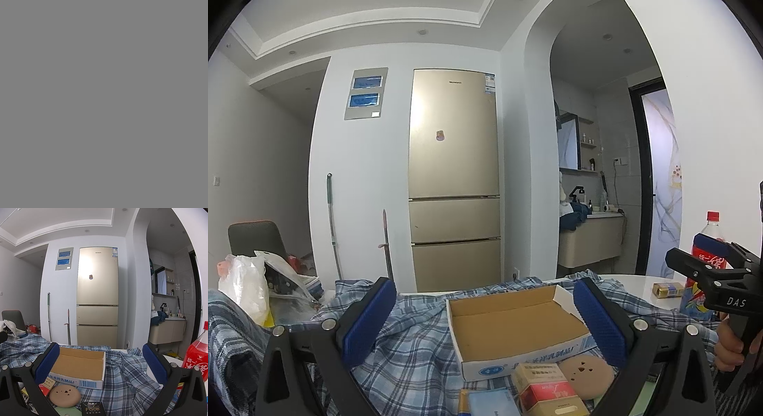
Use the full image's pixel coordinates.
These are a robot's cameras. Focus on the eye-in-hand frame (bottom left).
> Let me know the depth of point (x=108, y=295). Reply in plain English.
It's about 1.19 m away.
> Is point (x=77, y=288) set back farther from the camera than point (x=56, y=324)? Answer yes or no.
no
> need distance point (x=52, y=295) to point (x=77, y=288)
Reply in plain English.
Around 0.80 m, point to point.
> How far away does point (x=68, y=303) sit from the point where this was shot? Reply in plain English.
Roughly 1.68 m.
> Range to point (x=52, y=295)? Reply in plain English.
Somewhere near 1.66 m.
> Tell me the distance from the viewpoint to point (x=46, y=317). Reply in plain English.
Close to 1.68 m.
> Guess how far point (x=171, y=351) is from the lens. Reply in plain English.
About 1.69 m from the camera.
